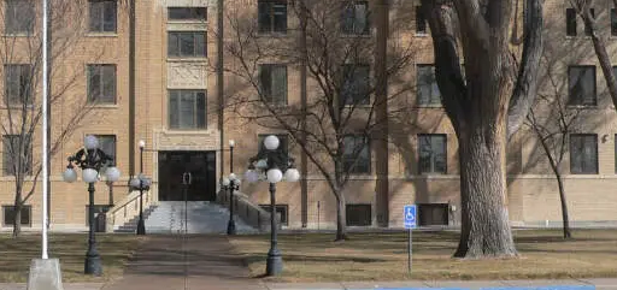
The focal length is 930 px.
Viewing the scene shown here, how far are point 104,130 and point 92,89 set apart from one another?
220 cm

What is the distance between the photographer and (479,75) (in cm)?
2228

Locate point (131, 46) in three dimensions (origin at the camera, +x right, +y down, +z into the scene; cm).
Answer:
(-915, -512, 4778)

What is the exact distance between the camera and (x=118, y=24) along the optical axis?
47.8m

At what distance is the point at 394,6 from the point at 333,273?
28.9 meters

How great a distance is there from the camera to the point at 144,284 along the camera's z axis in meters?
19.2

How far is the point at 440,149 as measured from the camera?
48690mm

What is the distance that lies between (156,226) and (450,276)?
24750mm

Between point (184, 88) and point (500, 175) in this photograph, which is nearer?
point (500, 175)

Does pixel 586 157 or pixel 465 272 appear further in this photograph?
pixel 586 157

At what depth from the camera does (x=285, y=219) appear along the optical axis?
47.8 metres

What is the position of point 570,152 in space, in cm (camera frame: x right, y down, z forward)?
(1365, 37, 4899)

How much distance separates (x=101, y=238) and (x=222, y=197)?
13732mm

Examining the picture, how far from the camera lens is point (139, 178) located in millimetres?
40360

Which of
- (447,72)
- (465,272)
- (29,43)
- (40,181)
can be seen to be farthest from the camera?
(40,181)

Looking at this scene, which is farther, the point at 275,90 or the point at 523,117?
the point at 275,90

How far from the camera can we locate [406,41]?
157ft

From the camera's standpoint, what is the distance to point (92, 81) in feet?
155

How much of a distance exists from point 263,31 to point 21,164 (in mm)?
16058

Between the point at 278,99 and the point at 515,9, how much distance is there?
12394mm

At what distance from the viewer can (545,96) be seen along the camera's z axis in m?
44.8

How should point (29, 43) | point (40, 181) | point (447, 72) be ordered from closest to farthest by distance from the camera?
point (447, 72), point (29, 43), point (40, 181)

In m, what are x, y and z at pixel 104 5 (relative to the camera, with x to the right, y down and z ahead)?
(-10.53, -7.21, 47.46)
